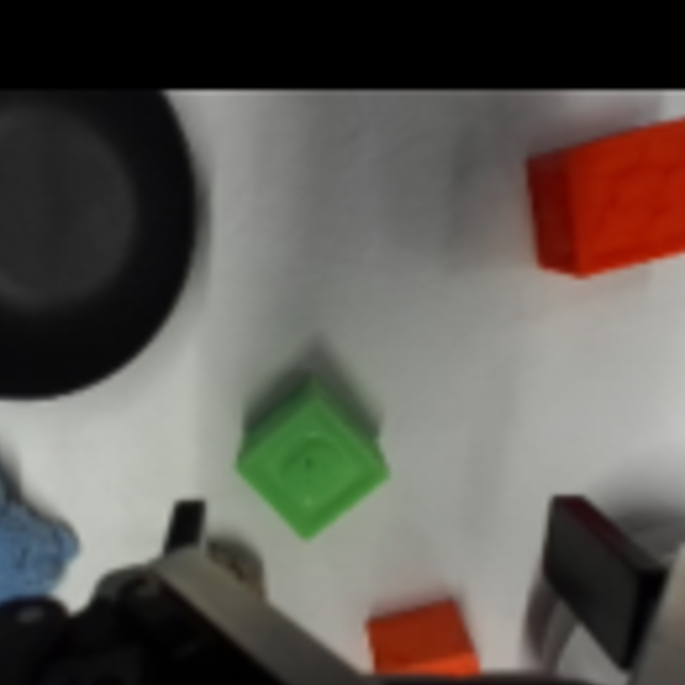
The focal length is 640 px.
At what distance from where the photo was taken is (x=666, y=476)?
377mm

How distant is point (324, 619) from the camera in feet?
1.232

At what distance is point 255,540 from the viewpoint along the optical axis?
1.199 feet

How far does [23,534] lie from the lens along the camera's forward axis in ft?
1.061

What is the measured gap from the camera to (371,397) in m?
0.358

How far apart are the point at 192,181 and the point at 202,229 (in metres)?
0.066

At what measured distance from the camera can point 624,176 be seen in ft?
0.989

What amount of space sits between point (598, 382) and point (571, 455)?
0.043 m

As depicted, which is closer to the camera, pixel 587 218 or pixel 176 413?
pixel 587 218

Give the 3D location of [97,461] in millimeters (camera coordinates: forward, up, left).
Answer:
(351, -68, 143)

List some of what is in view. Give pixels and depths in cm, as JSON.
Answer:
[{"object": "black bowl", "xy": [2, 234], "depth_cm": 32.7}]

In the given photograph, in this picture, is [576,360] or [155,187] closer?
[155,187]

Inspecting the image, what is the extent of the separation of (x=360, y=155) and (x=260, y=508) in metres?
0.199

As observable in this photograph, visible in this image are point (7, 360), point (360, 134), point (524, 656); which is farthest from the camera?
point (524, 656)

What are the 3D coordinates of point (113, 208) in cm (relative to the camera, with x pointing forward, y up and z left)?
(33.0, 7.0, 12.0)

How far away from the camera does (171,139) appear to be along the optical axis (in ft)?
0.935

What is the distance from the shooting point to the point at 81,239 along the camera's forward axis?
0.331m

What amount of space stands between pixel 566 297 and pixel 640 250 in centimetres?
5.5
